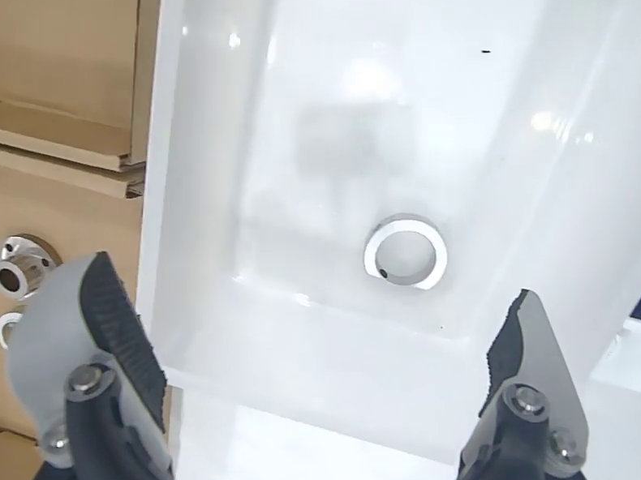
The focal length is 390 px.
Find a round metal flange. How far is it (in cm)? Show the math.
Location: (402, 223)
Edges: (366, 242), (447, 258)
Span in pixels = √((447 − 366)² + (258 − 242)²) = 83 px
Physical span ≈ 4.8 cm
Distance from the camera = focal length × physical span / span in pixels = 390 × 4.8 / 83 = 22.6 cm
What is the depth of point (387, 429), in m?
0.190
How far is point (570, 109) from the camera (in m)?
0.204
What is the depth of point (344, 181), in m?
0.235
